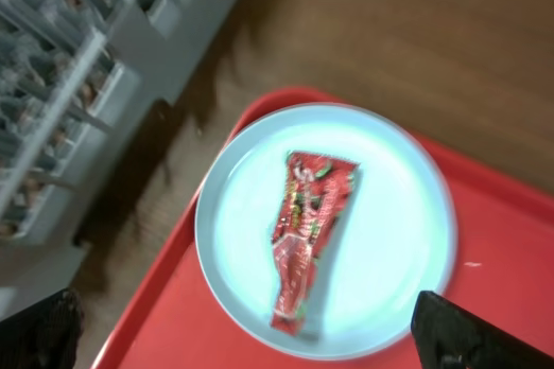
required lateral move for the pale blue plate at pixel (x=391, y=250): right
measured depth of the pale blue plate at pixel (x=391, y=250): 25.2 cm
